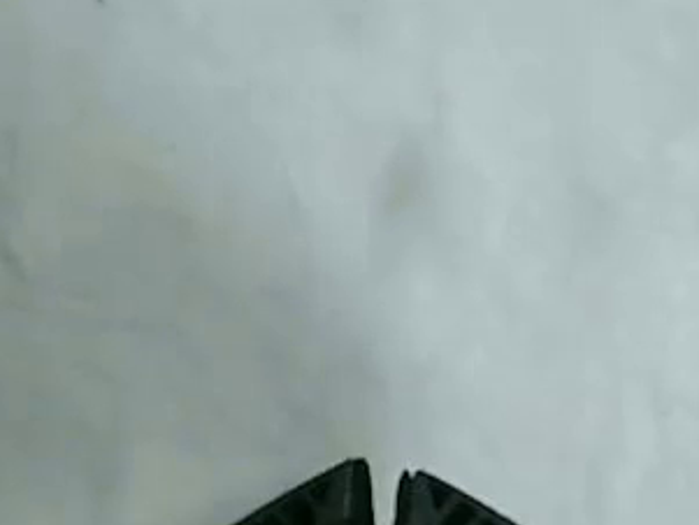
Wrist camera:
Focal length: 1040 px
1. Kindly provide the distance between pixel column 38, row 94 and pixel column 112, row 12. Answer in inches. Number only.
0.5
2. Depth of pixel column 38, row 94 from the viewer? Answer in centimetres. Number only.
12.5
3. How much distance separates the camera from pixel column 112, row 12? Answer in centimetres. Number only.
12.2
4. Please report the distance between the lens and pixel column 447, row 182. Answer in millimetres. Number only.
123
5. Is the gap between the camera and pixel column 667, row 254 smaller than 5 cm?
no
